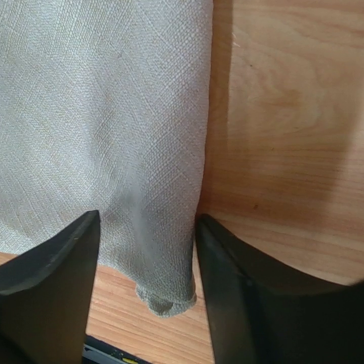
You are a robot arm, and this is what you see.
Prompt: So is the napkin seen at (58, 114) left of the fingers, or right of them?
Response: Left.

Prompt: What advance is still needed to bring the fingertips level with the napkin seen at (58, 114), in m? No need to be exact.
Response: The napkin seen at (58, 114) is 0.04 m ahead.

